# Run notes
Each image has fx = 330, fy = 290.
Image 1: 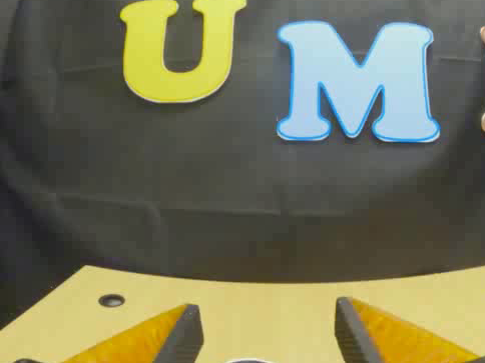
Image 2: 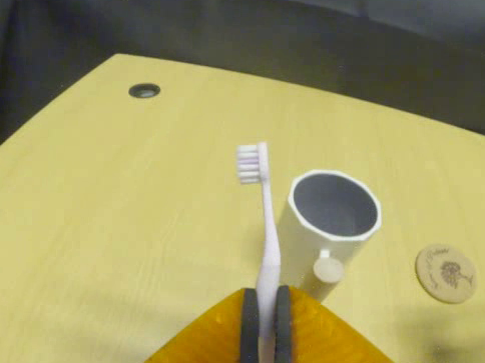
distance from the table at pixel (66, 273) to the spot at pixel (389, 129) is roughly 22.2 in
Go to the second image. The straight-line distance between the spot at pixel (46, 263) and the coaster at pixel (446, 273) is 17.2 in.
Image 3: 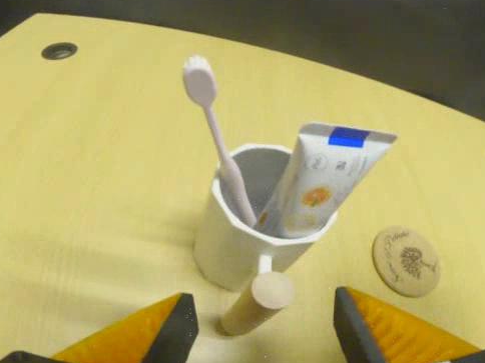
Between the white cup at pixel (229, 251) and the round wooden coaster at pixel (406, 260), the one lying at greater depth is the round wooden coaster.
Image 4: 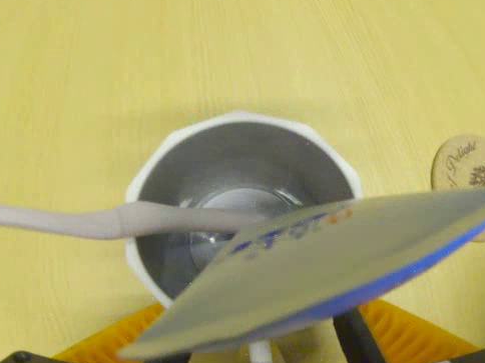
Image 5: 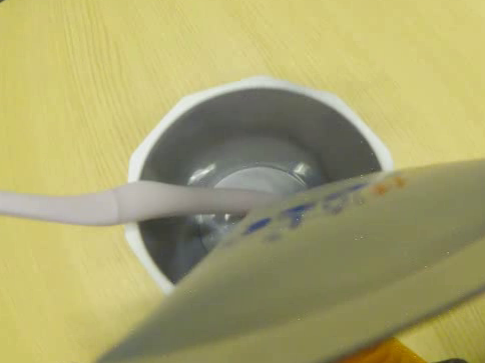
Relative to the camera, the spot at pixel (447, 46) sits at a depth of 10.0 in.
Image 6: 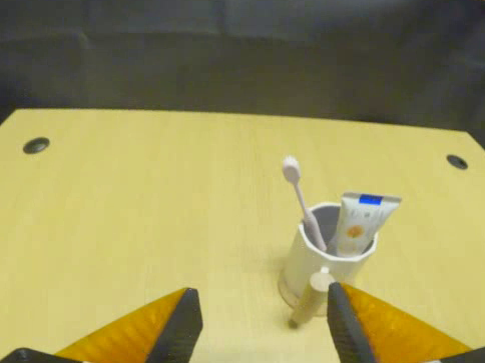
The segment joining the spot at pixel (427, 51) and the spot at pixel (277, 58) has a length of 12.7 in.
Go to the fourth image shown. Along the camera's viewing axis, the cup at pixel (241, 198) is 7.2 in out.
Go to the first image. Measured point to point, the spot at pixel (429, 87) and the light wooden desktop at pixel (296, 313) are 23.7 in apart.
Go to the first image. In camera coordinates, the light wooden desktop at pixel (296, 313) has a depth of 23.0 in.
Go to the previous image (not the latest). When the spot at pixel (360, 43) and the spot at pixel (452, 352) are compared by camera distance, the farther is the spot at pixel (360, 43).
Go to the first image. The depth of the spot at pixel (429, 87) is 22.7 in.
